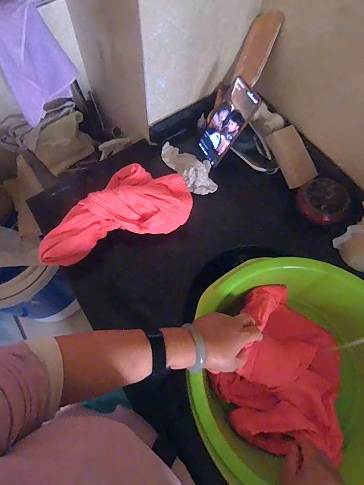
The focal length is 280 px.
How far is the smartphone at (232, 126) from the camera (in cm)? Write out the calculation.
Edge pixels: (251, 87), (204, 157)
Physical size across the view ≈ 16.7 cm
Apparent size = √((251 − 204)² + (157 − 87)²) = 84 px
Distance = focal length × physical size ÷ apparent size = 280 × 16.7 ÷ 84 = 55.7 cm
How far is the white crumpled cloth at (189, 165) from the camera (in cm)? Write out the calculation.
Edge pixels: (167, 141), (213, 192)
Physical size across the view ≈ 14.4 cm
Apparent size = √((213 − 167)² + (192 − 141)²) = 69 px
Distance = focal length × physical size ÷ apparent size = 280 × 14.4 ÷ 69 = 58.4 cm
